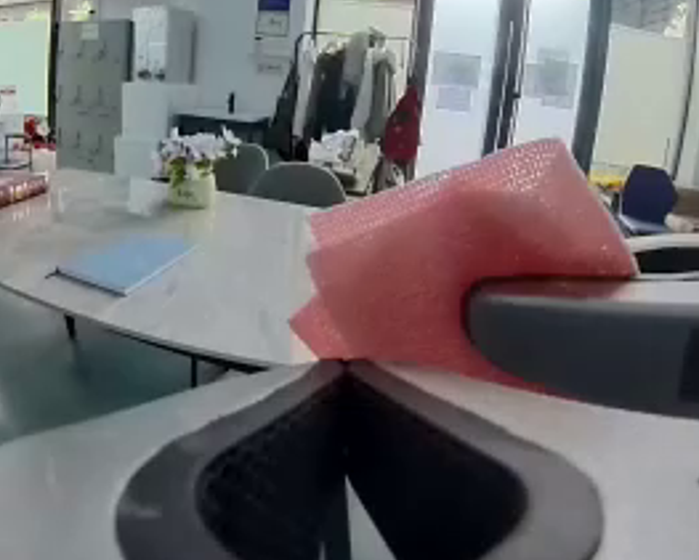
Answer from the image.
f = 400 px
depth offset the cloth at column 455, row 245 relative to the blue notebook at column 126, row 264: -52.5 cm
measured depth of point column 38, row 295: 51.5 cm
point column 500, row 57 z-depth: 304.4 cm
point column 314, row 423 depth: 10.0 cm
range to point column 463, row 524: 7.9 cm
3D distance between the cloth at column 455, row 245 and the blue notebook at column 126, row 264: 66.3 cm
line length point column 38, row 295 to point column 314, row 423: 60.9 cm
